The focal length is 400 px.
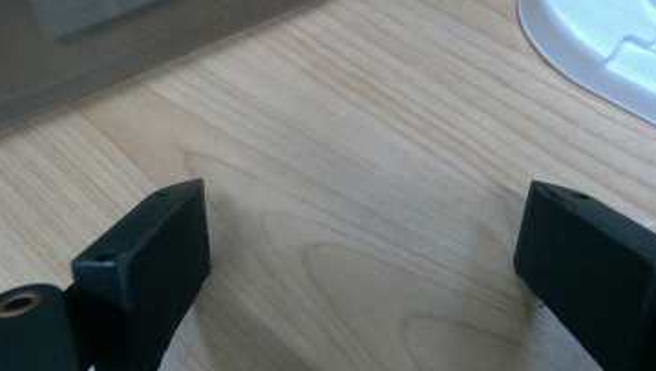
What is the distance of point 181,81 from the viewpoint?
5.09 inches

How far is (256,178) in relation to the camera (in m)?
0.112

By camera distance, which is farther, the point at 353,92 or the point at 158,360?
the point at 353,92

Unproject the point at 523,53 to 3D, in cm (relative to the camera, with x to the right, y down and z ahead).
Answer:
(6.7, -4.5, 13.5)

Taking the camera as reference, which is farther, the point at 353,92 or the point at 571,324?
the point at 353,92

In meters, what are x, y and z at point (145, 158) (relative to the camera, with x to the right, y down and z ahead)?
(-0.054, -0.008, 0.116)

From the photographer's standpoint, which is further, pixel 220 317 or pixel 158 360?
pixel 220 317

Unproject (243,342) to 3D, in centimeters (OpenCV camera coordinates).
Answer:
(-1.9, 3.6, 9.2)

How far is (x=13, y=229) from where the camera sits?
105 mm

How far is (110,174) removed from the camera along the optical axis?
0.113 m

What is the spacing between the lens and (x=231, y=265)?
0.100m

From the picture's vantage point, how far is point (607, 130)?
12.1 centimetres

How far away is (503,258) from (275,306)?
0.193 ft

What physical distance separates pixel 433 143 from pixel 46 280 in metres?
0.110

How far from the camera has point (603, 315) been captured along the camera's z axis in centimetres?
6.8

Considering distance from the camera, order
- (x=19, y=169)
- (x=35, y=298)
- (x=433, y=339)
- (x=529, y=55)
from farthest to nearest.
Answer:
(x=529, y=55)
(x=19, y=169)
(x=433, y=339)
(x=35, y=298)

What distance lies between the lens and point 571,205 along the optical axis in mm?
75

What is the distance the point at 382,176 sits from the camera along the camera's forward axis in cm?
11.3

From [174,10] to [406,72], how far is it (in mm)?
85

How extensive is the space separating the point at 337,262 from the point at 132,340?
5.2cm

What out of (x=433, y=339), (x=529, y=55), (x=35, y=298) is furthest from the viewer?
(x=529, y=55)

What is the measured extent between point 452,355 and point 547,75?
3.76 inches

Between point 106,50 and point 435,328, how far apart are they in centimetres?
13.4
